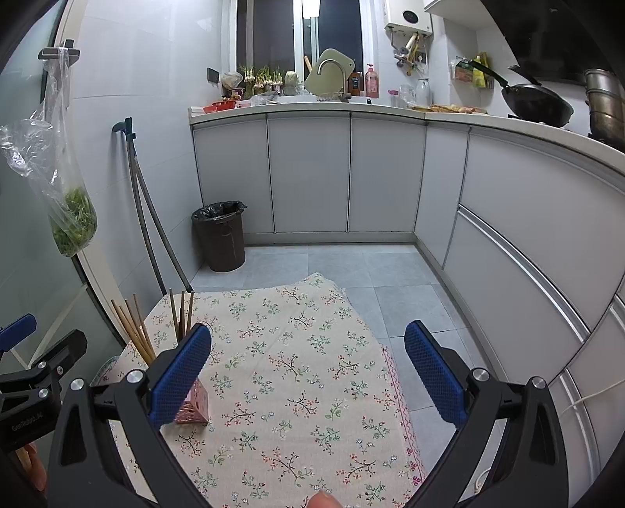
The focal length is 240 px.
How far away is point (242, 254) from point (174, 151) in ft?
2.078

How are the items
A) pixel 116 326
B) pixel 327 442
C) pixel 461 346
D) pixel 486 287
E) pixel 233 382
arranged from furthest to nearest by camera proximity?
pixel 461 346, pixel 486 287, pixel 116 326, pixel 233 382, pixel 327 442

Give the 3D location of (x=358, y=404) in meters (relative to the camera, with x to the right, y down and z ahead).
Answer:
(0.089, 0.255, 0.358)

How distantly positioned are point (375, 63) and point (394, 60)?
0.480 feet

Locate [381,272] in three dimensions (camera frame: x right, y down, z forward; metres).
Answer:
(0.365, 0.069, 1.159)

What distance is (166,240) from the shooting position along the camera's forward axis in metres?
0.703

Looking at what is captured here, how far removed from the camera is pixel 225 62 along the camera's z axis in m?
1.274

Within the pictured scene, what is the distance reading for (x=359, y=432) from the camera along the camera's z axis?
31.1 cm

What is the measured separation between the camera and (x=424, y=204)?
1167 millimetres

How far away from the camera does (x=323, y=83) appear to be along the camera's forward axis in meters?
1.206

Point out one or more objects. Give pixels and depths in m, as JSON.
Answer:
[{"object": "basket", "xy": [193, 408], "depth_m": 0.291}]

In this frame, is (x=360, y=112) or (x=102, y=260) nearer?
(x=102, y=260)

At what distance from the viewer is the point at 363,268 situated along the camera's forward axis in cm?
119.2

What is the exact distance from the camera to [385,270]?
116.5 cm

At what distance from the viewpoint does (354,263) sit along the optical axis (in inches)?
48.21

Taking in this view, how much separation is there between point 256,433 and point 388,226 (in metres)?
1.232

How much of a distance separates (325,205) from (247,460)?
116.8 cm

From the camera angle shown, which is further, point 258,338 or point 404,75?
point 404,75
